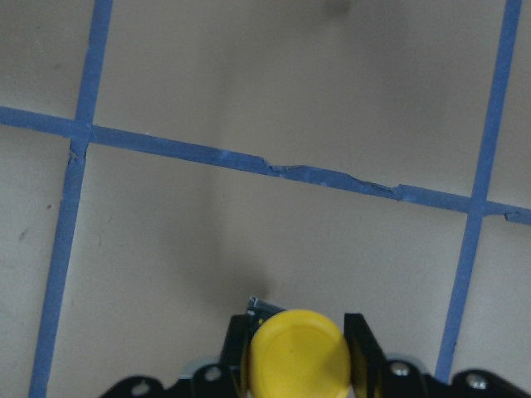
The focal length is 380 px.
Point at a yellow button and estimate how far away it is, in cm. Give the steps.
Location: (299, 358)
Opposite edges: (250, 354), (348, 354)
Size in pixels = 348 − 250 = 98 px
Real size ≈ 3.8 cm
Distance = focal length × real size / size in pixels = 380 × 3.8 / 98 = 14.7 cm
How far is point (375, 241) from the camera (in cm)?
22.9
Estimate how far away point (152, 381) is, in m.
0.108
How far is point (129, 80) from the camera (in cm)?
21.5
